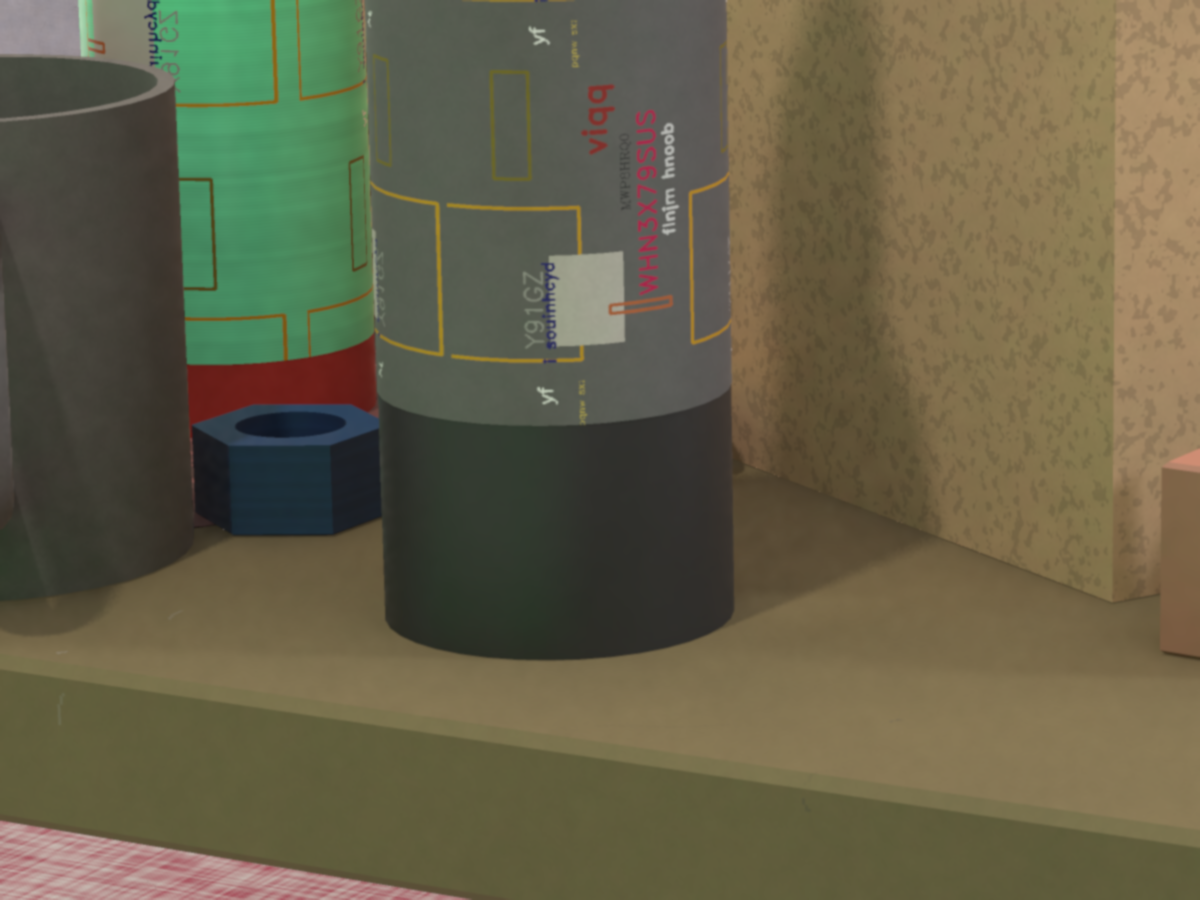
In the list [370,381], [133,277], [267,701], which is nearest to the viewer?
[267,701]

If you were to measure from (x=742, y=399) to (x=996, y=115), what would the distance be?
108 mm

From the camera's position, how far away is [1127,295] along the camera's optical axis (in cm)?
79.7

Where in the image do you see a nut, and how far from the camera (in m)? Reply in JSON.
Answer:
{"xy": [288, 469], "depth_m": 0.859}

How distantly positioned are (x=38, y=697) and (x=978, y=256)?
0.182m

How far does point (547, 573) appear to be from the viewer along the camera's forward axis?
0.778 m

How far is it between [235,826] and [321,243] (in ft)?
0.626

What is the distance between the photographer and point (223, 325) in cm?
93.1

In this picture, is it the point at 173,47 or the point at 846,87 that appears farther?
the point at 173,47

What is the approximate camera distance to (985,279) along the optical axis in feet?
2.717

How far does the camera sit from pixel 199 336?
0.932m

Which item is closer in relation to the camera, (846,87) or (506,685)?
(506,685)

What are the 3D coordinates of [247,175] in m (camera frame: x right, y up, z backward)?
(-0.069, 0.054, -0.924)

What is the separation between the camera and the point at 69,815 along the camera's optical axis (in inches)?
31.11

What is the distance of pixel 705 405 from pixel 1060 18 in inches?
3.53

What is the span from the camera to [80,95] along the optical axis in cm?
86.9

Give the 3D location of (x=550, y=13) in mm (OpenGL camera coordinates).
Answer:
(-8, 70, -756)

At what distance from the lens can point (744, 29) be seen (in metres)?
0.886
